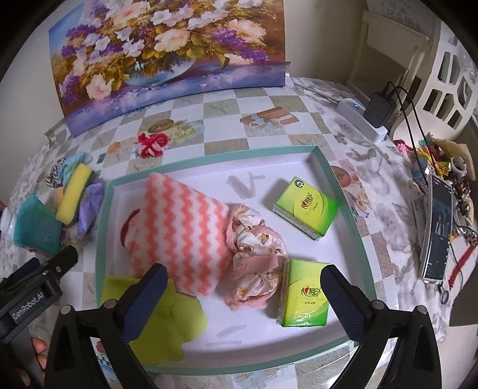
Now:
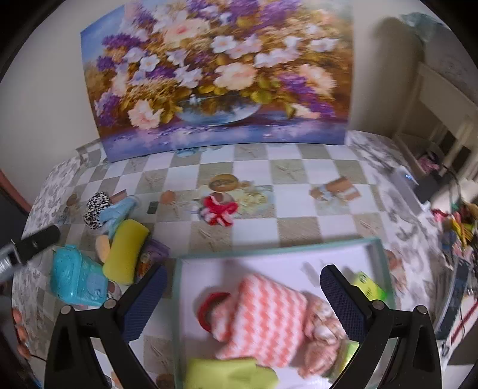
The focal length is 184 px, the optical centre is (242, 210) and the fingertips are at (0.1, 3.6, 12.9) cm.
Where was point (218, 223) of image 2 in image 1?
[149, 154]
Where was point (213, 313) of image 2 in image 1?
[128, 226]
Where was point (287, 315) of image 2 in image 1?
[198, 218]
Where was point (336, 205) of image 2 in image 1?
[269, 128]
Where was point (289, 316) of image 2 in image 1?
[203, 219]
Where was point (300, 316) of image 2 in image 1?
[218, 222]
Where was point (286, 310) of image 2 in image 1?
[197, 211]
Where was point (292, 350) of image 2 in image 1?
[214, 268]
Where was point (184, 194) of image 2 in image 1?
[127, 141]
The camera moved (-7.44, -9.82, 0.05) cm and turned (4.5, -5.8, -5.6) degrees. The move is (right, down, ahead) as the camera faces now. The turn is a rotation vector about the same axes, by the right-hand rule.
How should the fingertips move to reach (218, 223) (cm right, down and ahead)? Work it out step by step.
Same point in image 1: (149, 154)
Lens distortion: too large to triangulate
Depth ≈ 27.7 cm
Right of the camera = (x − centre x) × depth ÷ focal length = (218 − 242) × 27.7 ÷ 184 = -3.6 cm
Down from the camera = (y − centre y) × depth ÷ focal length = (223 − 210) × 27.7 ÷ 184 = 2.0 cm
From the fingertips = (right, down, depth) − fingertips = (-3.6, 2.0, 27.7) − (0.1, 3.6, 12.9) = (-3.7, -1.6, 14.8) cm
Between the fingers? no
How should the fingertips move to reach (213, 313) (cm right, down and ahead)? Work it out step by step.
Same point in image 1: (128, 226)
Lens distortion: too large to triangulate
Depth ≈ 18.3 cm
Right of the camera ≈ -3.2 cm
Down from the camera ≈ 11.6 cm
From the fingertips = (right, down, depth) − fingertips = (-3.2, 11.6, 18.3) − (0.1, 3.6, 12.9) = (-3.3, 8.0, 5.4) cm
Between the fingers? no
